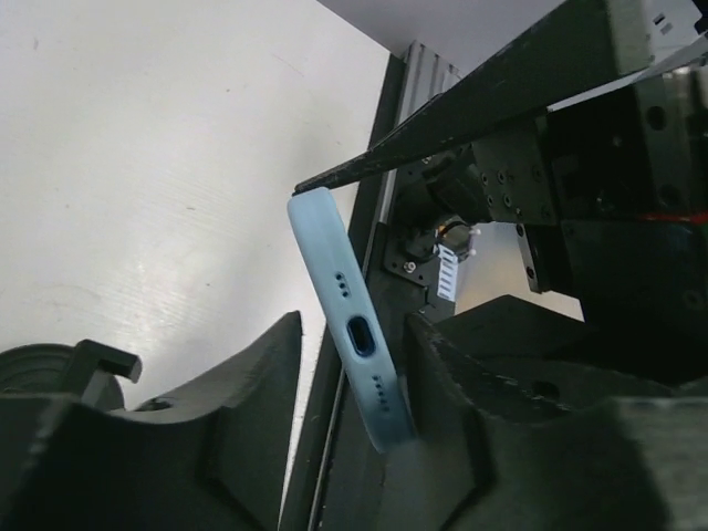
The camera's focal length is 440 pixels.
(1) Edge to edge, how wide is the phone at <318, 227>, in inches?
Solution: Looks like 0.5 in.
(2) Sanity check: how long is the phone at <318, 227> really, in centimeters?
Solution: Maybe 7.1 cm.
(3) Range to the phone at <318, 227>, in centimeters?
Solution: Depth: 10.9 cm.
